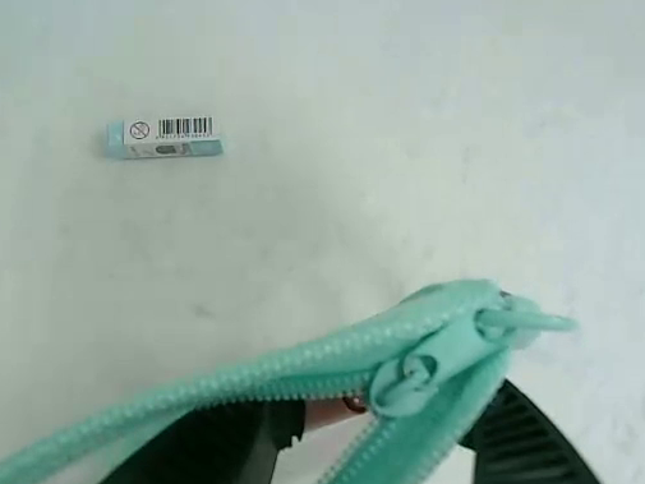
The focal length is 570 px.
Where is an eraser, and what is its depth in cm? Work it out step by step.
Pixel: (162, 139)
Edges: (106, 140), (218, 135)
Size in the image = √((218 − 106)² + (140 − 135)²) = 112 px
Actual size ≈ 5.5 cm
Depth = focal length × actual size ÷ size in the image = 570 × 5.5 ÷ 112 = 28.0 cm
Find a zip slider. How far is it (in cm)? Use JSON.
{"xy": [401, 377], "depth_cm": 10.3}
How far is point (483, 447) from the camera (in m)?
0.103
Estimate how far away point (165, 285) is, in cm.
28.6
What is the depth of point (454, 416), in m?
0.106
